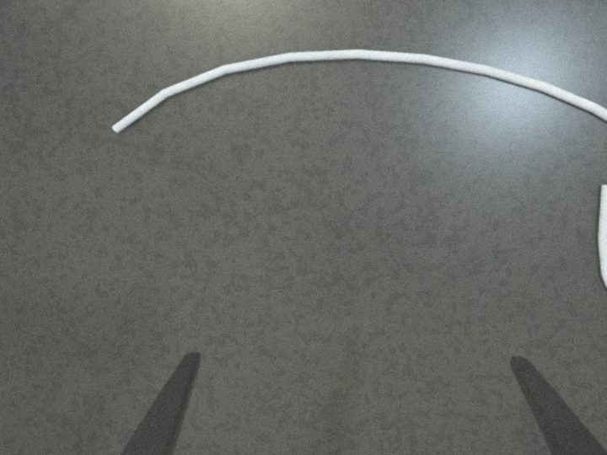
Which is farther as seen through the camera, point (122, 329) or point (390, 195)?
point (122, 329)

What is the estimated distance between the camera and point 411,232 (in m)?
0.242

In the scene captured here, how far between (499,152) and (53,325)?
245 millimetres

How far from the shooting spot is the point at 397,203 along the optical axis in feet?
0.791

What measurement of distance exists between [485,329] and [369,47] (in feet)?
0.479

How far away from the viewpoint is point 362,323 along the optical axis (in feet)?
0.819

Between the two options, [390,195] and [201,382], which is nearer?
[390,195]

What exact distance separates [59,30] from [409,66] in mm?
174

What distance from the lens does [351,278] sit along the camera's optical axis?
24.8 cm

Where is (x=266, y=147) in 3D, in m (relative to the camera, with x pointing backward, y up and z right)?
(-0.245, 0.039, -0.018)

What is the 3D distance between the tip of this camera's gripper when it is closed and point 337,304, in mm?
114

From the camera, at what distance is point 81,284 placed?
0.264 metres

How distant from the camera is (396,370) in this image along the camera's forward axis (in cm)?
25.1

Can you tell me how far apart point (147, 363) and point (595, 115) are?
251 millimetres

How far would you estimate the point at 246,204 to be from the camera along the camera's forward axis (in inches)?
9.81

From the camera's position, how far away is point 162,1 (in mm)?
242

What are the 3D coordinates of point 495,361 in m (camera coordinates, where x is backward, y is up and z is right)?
(-0.245, -0.066, 0.094)

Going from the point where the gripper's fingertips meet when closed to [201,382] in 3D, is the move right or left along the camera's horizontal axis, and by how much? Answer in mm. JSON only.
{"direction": "left", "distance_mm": 67}

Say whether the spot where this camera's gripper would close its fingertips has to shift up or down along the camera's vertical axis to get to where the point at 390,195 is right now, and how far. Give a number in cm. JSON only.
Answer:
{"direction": "up", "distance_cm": 5.2}

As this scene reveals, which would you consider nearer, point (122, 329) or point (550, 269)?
point (550, 269)

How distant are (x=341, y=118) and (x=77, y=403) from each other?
207 mm

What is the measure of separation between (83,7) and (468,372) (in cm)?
26.3

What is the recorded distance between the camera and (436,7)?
0.229 metres

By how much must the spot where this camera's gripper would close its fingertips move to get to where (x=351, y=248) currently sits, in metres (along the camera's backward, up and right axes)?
(-0.110, 0.025, 0.010)

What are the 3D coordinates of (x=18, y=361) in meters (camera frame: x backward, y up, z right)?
(-0.273, -0.073, -0.155)
